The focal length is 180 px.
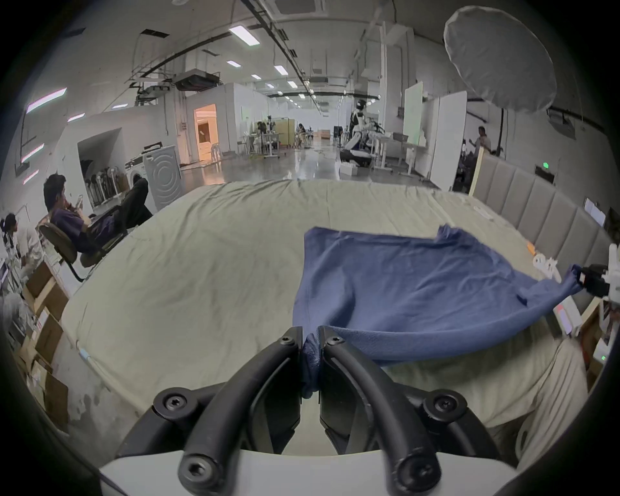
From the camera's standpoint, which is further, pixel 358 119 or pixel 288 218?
pixel 358 119

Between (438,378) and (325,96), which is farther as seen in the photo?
(325,96)

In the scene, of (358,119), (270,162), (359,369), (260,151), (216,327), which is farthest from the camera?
(260,151)

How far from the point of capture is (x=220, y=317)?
298 mm

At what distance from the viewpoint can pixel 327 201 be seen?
73.8 centimetres

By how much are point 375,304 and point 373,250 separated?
0.553 ft

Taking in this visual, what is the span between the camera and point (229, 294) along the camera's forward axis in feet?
1.133

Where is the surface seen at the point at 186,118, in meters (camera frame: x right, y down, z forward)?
(-4.800, -5.025, 4.856)

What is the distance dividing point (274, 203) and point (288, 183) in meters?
0.286

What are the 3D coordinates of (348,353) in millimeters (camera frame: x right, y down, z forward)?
(17, 47, 73)

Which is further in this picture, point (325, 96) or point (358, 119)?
point (325, 96)

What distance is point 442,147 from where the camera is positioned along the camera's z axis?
2327mm

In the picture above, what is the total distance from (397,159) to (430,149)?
1.907 metres

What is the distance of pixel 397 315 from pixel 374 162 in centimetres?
456.1

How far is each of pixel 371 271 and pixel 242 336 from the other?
0.296 metres

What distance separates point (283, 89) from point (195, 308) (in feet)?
27.387

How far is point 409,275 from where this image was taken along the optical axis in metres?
0.380

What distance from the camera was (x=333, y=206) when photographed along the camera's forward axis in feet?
2.275

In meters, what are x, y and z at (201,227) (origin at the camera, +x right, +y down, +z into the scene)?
(-0.387, -0.075, 0.576)

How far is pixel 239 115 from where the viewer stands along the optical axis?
5.326 meters

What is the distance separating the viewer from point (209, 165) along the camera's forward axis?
4.947 m

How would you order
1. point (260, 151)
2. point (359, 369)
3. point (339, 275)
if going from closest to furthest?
point (359, 369)
point (339, 275)
point (260, 151)

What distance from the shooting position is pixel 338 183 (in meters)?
0.966
